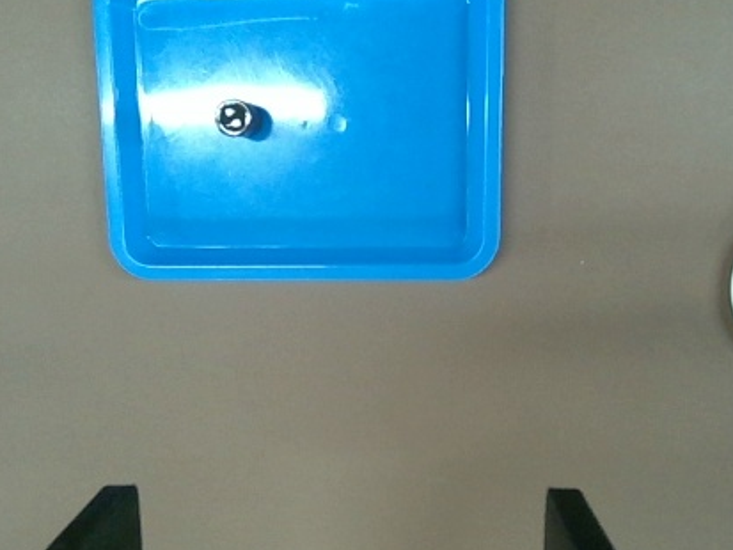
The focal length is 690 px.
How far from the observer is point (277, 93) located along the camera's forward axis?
59.0 cm

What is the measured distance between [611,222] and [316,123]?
271 millimetres

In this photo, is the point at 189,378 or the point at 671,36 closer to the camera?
the point at 671,36

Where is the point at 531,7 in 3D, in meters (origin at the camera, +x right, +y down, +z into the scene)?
(0.138, -0.223, 0.566)

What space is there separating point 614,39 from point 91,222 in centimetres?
48.2

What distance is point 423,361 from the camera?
2.058 ft

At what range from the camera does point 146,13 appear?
0.582m

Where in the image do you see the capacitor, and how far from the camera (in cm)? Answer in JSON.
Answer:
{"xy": [240, 117], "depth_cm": 55.3}

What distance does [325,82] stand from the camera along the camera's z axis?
58.6 cm

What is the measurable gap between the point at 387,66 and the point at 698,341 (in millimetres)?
369

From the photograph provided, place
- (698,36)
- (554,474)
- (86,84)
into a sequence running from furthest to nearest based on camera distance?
(554,474) → (86,84) → (698,36)

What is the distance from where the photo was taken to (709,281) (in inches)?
23.61

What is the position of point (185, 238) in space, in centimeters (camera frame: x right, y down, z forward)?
(-16.1, -3.3, 61.8)

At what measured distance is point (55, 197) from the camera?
0.618m

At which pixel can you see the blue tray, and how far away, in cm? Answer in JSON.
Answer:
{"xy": [485, 117], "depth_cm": 56.2}

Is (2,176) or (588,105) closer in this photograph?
(588,105)

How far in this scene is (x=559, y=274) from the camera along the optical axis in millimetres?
606

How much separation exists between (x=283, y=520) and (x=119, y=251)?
0.296 meters

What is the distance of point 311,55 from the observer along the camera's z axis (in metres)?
0.583
